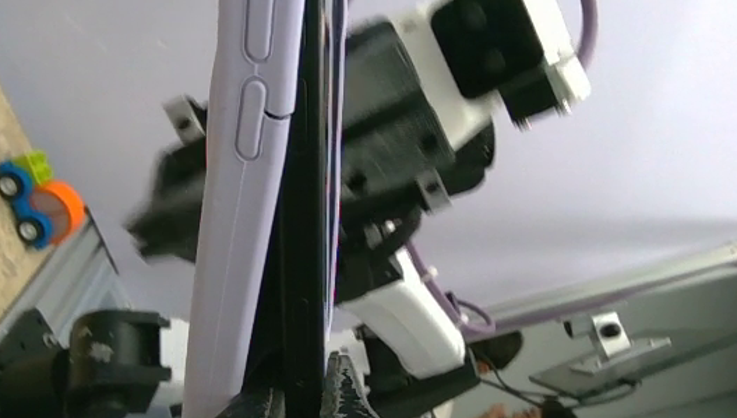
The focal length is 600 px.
Under 40 centimetres from the camera, the spot at pixel (x=538, y=315)? Return a boolean.
false
is the spot at pixel (x=317, y=48) more distant from the lens than the spot at pixel (x=507, y=91)
Return a boolean.
false
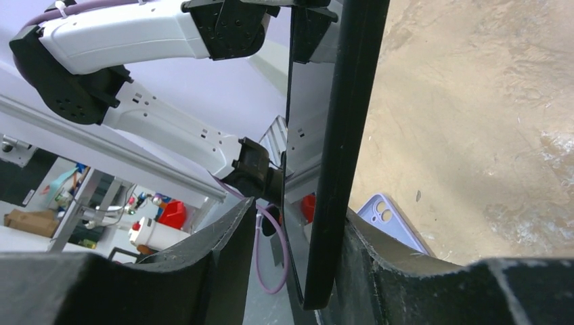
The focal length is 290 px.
Under 11 centimetres from the camera, the spot at pixel (x=343, y=55)? Return a boolean.
true
is the spot at pixel (x=117, y=98) more distant from the lens than the spot at pixel (x=55, y=19)
Return a boolean.
true
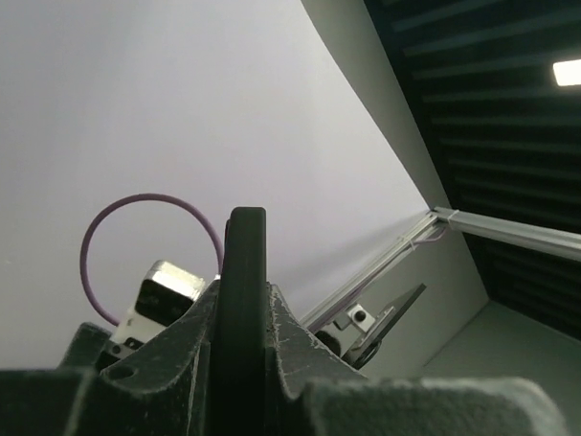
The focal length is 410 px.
Under 40 centimetres from the camera, the spot at pixel (x=43, y=286)? Return a boolean.
false
is the spot at pixel (x=40, y=99) more distant from the lens than the spot at pixel (x=377, y=372)
Return a boolean.
false
